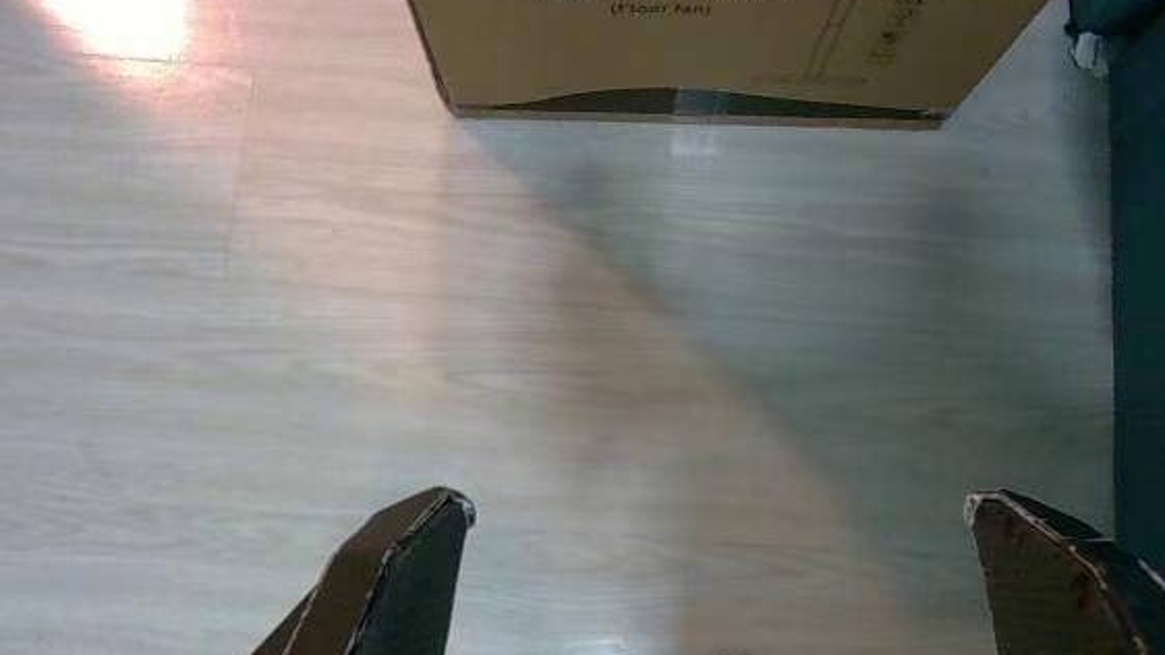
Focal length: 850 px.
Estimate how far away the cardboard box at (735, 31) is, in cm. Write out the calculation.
True size ≈ 39.3 cm
Opposite edges: (421, 31), (1018, 31)
Apparent size = 1018 - 421 = 597 px
Distance = focal length · true size / apparent size = 850 · 39.3 / 597 = 56.0 cm
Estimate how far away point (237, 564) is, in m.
0.627
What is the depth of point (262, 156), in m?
0.691
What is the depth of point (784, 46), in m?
0.566
